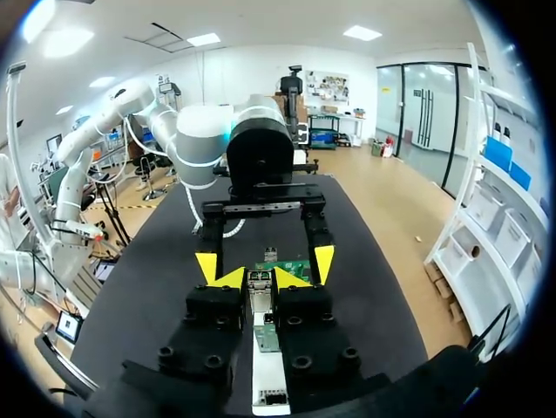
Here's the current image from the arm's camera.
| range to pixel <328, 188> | 0.6 meters |
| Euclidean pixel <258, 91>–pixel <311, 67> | 1.3 meters |
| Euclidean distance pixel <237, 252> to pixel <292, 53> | 4.1 meters |
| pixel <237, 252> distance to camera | 0.4 meters |
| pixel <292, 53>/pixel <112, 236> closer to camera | pixel <112, 236> |
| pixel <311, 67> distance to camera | 3.0 meters |
